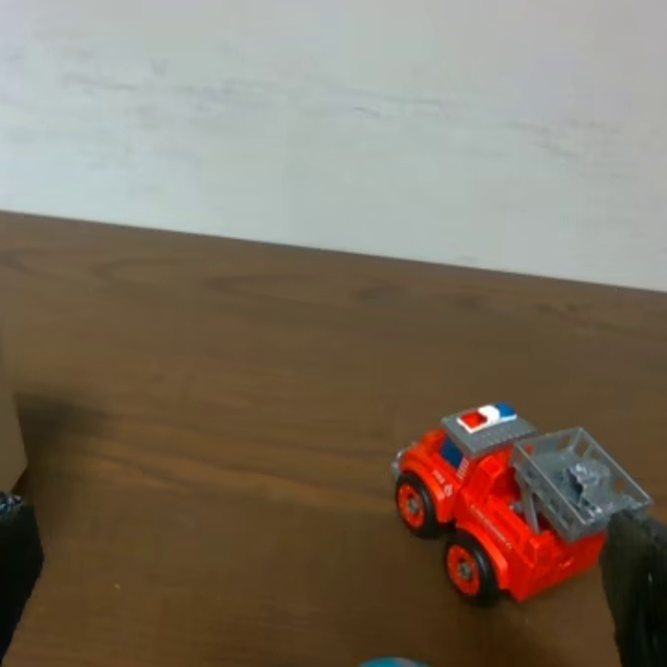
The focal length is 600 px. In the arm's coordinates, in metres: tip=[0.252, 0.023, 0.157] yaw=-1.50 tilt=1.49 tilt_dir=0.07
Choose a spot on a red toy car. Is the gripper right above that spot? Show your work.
Red toy car: pixel (528, 490)
Going straight down, the gripper lands: below the picture
Offset right in the picture ≈ 0.092 m
Offset up in the picture ≈ 0.121 m
Picture right, in the arm's axes = (cos(yaw), sin(yaw)) = (cos(-1.50), sin(-1.50)) = (0.071, -0.997)
Picture up, in the arm's axes = (-sin(yaw), cos(yaw)) = (0.997, 0.071)
Move = offset right · picture right + offset up · picture up = 0.092 · (0.071, -0.997) + 0.121 · (0.997, 0.071) = (0.127, -0.083) m
New position = tip + move = (0.252, 0.023) + (0.127, -0.083) = (0.379, -0.060) m
Length of the move = √(0.127² + (-0.083)²) = 0.152 m
Lined up (within 0.02 m)? 0.152 ≥ 0.02, so no
